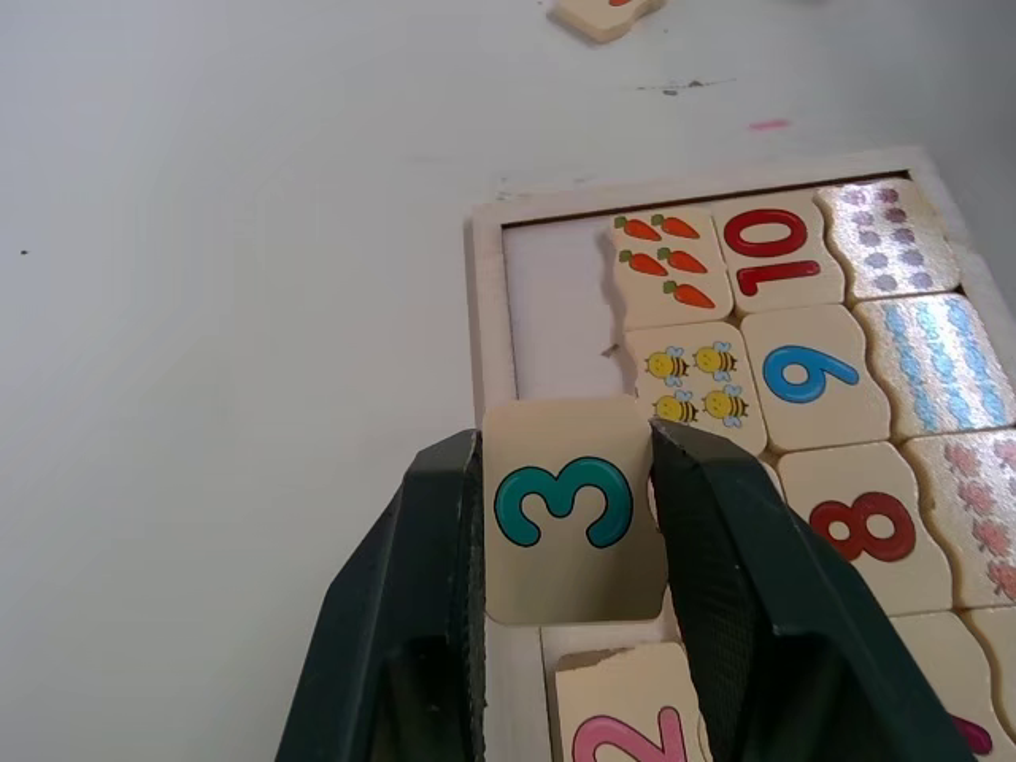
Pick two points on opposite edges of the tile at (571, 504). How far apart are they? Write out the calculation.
Physical span ≈ 3.4 cm
Edges: (566, 400), (578, 622)
Span in the image = √((578 − 566)² + (622 − 400)²) = 222 px
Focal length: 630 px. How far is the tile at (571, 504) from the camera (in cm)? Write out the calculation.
Distance = focal length × physical span ÷ span in the image = 630 × 3.4 ÷ 222 = 9.6 cm
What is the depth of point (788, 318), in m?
0.155
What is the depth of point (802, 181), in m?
0.175
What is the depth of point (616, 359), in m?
0.155
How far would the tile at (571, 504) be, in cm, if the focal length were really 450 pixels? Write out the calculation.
Distance = focal length × physical span ÷ span in the image = 450 × 3.4 ÷ 222 = 6.9 cm
